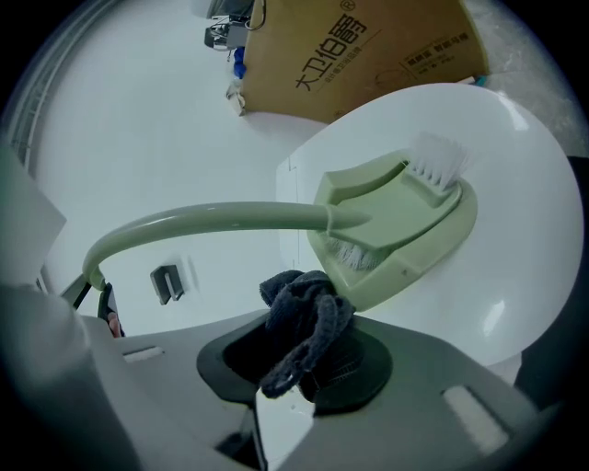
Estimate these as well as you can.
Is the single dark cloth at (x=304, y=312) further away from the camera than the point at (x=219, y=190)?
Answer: no
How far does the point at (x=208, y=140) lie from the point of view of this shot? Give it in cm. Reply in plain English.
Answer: Looking through the camera, the point at (x=208, y=140) is about 47.9 cm away.
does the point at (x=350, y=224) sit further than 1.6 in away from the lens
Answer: yes
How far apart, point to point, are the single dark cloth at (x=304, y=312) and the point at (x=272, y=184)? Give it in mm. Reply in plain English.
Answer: A straight line from the single dark cloth at (x=304, y=312) to the point at (x=272, y=184) would be 655 mm long.
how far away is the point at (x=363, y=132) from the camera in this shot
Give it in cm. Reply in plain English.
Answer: From where the picture was taken, the point at (x=363, y=132) is about 15.9 cm away.
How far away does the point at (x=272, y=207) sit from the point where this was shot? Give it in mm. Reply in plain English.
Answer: The depth of the point at (x=272, y=207) is 64 mm.
